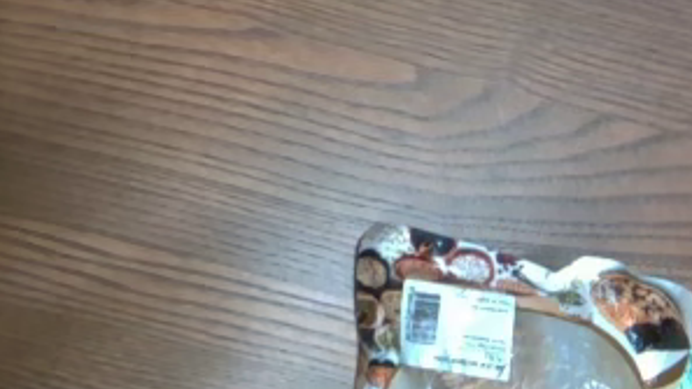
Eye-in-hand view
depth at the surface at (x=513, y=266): 37.0 centimeters
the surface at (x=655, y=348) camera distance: 35.0 centimeters
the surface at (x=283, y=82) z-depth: 38.4 centimeters
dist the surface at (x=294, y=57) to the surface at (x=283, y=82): 1.5 centimeters
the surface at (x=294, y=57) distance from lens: 38.7 centimeters
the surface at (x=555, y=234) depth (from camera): 40.4 centimeters
